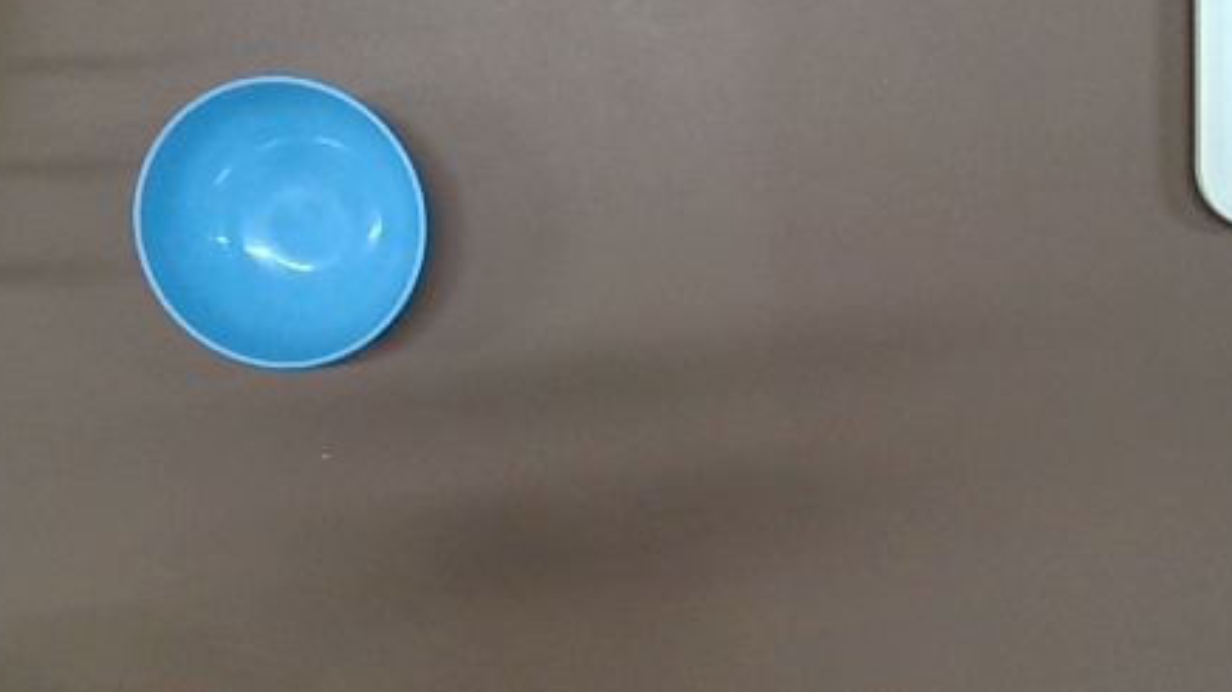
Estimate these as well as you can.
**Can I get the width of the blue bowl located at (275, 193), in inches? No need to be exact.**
5 in or so.

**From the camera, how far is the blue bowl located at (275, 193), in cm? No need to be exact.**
I'd say 54 cm.

